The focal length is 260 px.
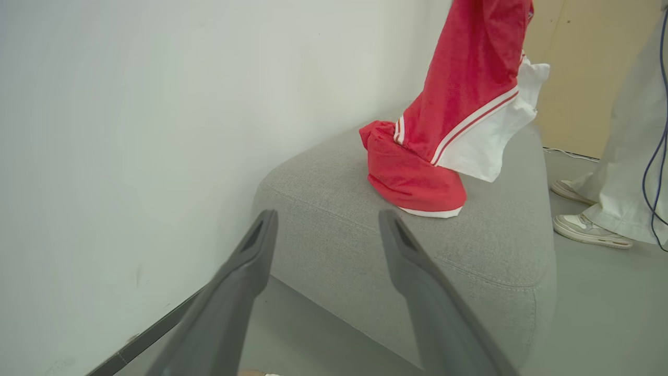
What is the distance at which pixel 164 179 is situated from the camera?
50.5 centimetres

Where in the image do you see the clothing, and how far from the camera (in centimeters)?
[458,94], 34.5 centimeters

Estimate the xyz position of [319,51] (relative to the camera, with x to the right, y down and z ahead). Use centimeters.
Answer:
(-4.8, -43.8, 73.9)

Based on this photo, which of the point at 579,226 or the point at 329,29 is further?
the point at 579,226

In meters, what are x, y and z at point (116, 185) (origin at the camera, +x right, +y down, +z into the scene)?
(-0.389, -0.026, 0.434)

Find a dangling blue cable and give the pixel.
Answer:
[665, 132]

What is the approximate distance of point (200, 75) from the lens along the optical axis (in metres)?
0.485

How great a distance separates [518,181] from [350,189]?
1.151 feet

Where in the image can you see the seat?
(496, 250)

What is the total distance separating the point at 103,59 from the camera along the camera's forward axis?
13.88 inches

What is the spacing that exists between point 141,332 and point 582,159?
279.4cm

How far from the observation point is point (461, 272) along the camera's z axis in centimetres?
35.7

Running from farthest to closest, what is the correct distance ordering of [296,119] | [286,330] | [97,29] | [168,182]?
[296,119] > [286,330] > [168,182] > [97,29]

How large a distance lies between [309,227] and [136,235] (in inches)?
13.88

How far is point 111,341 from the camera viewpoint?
52.1cm

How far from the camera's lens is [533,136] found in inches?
34.36

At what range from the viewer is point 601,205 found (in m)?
0.929

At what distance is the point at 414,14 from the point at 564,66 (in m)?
1.411

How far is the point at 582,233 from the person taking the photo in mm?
975

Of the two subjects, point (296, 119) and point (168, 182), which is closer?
point (168, 182)
